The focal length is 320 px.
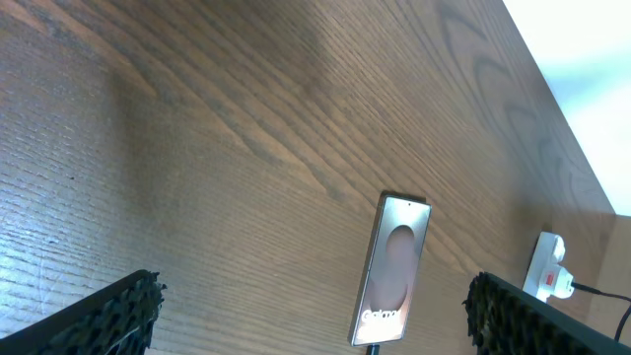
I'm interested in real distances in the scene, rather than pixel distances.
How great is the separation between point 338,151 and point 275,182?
71mm

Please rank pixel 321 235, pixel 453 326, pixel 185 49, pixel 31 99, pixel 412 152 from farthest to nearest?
pixel 453 326 > pixel 412 152 > pixel 321 235 > pixel 185 49 > pixel 31 99

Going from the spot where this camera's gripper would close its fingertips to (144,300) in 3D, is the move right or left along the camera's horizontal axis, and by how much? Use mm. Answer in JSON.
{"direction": "left", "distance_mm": 47}

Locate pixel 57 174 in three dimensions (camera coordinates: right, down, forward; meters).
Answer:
(-0.153, -0.002, 0.186)

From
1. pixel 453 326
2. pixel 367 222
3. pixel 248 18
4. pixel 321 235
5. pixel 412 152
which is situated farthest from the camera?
pixel 453 326

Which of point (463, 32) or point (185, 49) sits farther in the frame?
point (463, 32)

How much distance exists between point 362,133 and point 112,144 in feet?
0.687

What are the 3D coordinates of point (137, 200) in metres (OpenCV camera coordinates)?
(-0.120, 0.015, 0.212)

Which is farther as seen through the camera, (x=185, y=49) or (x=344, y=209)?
(x=344, y=209)

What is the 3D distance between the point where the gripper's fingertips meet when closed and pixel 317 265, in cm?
21.5

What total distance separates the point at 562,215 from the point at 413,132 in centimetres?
50.1

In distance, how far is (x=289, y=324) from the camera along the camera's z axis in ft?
0.962

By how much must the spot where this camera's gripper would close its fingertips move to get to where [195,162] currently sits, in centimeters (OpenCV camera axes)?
(-8.7, -4.5, 13.5)

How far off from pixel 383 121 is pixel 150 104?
21.5 cm

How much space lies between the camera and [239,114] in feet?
0.802

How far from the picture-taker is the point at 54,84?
0.181 metres

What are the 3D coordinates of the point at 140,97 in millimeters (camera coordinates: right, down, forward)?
(-115, -52, 206)

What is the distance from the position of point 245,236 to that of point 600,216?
938 mm

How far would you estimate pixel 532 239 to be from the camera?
1.879 ft

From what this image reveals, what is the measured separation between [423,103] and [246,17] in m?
0.215

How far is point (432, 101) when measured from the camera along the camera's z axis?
0.371 m

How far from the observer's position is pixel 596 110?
55.7 cm

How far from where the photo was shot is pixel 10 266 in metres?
0.180

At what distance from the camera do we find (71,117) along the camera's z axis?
18.7 cm

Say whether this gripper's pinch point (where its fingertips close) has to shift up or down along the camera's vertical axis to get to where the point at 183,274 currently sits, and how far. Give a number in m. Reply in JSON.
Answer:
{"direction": "down", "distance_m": 0.037}

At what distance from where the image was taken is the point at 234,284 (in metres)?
0.258
